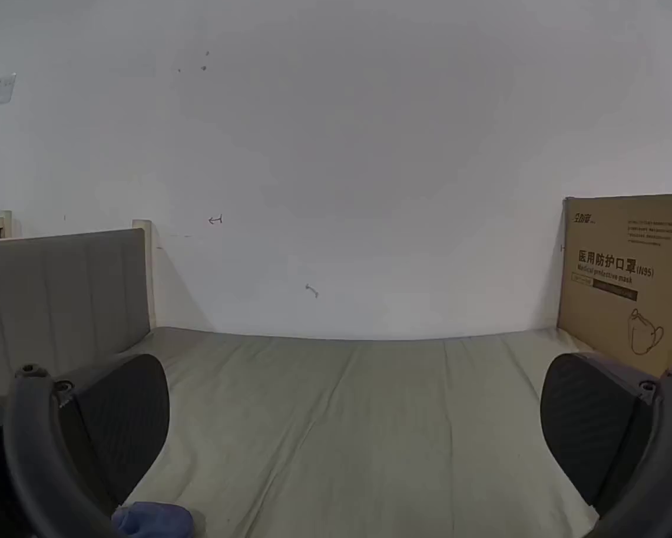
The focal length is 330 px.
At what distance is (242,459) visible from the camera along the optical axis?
52.8 centimetres

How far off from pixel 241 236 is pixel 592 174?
52.32 inches

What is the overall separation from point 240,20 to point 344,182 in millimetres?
726

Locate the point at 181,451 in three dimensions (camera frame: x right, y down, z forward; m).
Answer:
(-0.275, 0.340, 0.518)

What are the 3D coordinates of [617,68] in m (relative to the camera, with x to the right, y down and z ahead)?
(1.216, -0.789, 0.900)

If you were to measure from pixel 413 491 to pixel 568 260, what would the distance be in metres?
1.012

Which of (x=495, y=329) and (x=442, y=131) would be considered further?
(x=495, y=329)

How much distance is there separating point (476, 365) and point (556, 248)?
0.570 m

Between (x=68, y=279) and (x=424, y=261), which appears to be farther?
(x=424, y=261)

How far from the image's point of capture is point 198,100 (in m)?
1.008

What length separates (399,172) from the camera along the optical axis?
1036 mm

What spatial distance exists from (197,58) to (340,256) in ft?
2.893

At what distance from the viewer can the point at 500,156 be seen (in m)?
1.014

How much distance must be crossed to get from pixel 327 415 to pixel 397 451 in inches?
7.09

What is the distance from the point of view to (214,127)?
1.025m

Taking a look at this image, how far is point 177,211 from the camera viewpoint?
3.544ft

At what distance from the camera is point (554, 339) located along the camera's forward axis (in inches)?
38.99

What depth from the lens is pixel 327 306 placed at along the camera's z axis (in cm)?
112.0

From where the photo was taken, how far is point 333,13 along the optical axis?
934 millimetres

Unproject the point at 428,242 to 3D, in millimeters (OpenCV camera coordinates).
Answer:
(304, -82, 1075)
